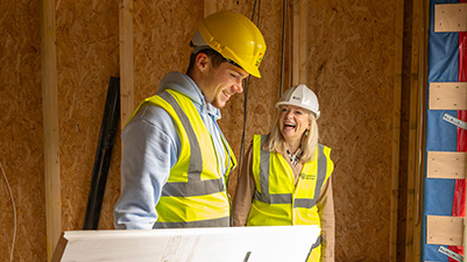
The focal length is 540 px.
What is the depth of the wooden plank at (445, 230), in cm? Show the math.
Edge pixels: (426, 230), (463, 230)
Physical span: about 20.0 cm
Span in the image = 463 - 426 = 37 px
Distance = focal length * physical span / span in the image = 540 * 20.0 / 37 = 291.9 cm
